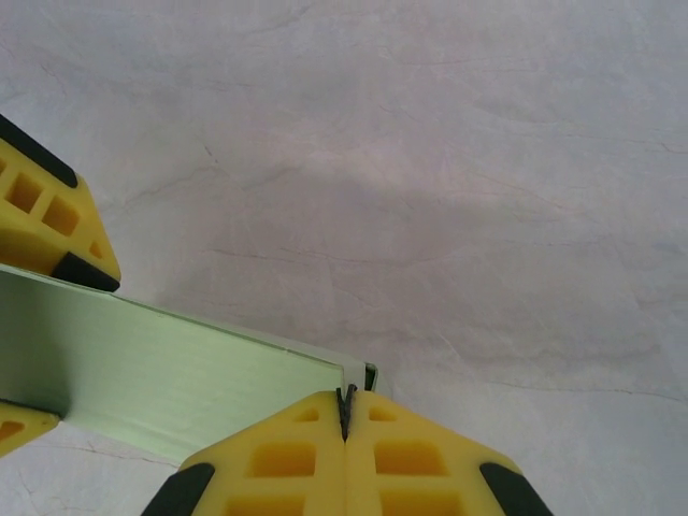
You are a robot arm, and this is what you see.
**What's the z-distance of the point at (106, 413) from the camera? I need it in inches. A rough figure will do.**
5 in.

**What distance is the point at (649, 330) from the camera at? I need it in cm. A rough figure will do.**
20 cm or so.

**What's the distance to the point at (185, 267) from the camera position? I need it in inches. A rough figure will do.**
I'd say 10 in.

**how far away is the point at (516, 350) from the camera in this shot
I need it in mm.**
It's about 210 mm away.

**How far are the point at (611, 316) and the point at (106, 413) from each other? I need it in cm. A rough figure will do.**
About 22 cm.

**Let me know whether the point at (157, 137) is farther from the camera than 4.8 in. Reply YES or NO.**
YES.

